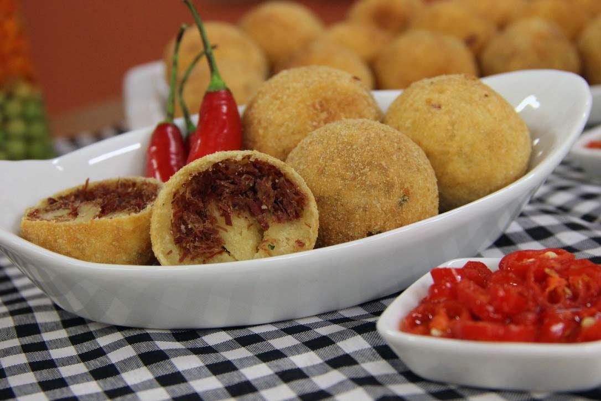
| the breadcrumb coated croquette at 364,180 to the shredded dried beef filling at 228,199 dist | 0.045 metres |
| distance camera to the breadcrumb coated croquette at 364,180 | 0.314 metres |
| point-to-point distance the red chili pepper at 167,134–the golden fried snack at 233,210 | 0.097 metres |
